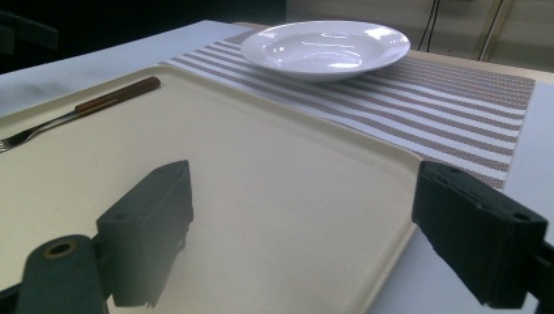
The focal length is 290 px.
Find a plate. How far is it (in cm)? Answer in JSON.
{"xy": [327, 45], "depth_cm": 42.2}
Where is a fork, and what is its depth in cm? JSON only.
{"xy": [98, 104], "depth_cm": 31.9}
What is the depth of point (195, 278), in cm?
15.3
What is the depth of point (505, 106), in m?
0.279
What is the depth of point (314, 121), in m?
0.256
